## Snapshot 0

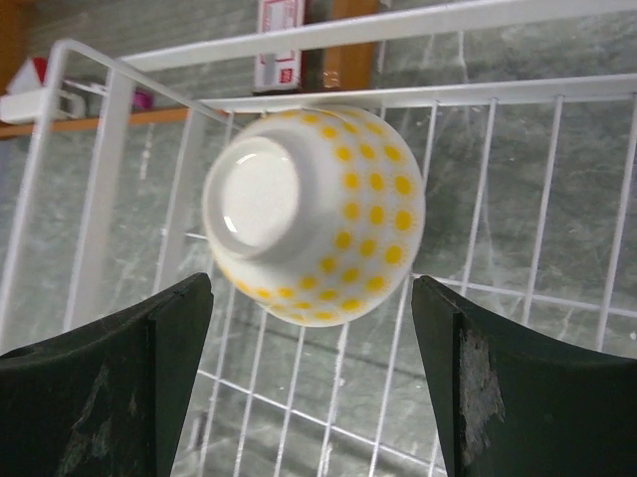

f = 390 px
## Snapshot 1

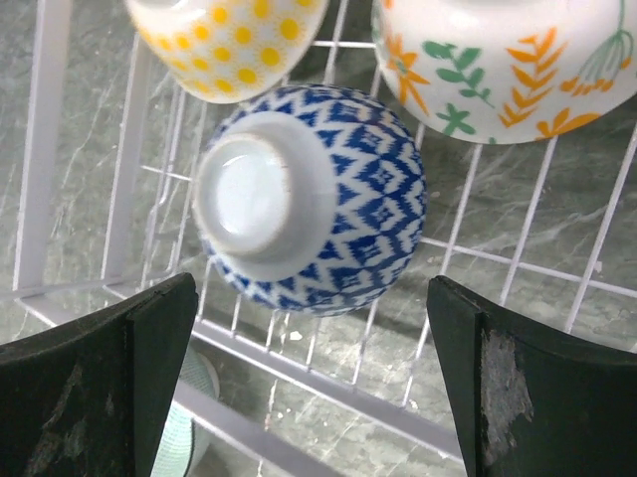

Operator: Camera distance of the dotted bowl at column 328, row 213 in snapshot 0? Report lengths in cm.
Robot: About 15.9 centimetres
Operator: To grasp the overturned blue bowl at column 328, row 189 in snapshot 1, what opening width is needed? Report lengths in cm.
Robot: About 9.9 centimetres
